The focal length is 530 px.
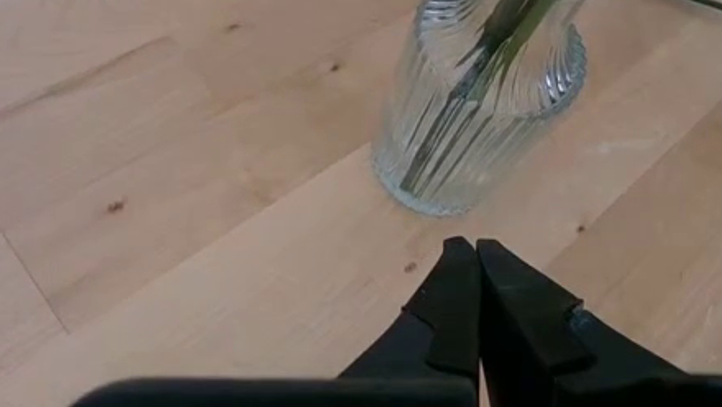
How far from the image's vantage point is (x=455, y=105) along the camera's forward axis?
168 millimetres

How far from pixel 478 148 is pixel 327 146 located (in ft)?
0.276

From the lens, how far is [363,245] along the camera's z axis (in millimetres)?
230

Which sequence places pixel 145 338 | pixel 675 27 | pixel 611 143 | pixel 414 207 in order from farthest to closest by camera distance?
pixel 675 27
pixel 611 143
pixel 414 207
pixel 145 338

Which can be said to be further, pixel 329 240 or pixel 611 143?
pixel 611 143

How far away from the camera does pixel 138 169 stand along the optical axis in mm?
229

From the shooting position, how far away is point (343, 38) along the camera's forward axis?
26.9 centimetres

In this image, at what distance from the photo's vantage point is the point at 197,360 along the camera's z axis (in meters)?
0.205

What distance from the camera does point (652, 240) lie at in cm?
25.2

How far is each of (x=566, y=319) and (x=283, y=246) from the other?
16.8cm

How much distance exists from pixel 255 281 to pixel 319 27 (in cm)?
13.2

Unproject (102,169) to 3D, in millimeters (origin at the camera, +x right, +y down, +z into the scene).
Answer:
(-104, -14, 226)

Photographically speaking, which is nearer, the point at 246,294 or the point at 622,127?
the point at 246,294

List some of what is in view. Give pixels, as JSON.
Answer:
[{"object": "clear ribbed glass vase", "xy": [484, 92]}]

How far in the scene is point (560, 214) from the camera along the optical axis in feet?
0.820

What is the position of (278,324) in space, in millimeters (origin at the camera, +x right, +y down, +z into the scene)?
(-31, 47, 214)

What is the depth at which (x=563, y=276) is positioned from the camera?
0.238m

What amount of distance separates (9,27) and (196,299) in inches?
5.82
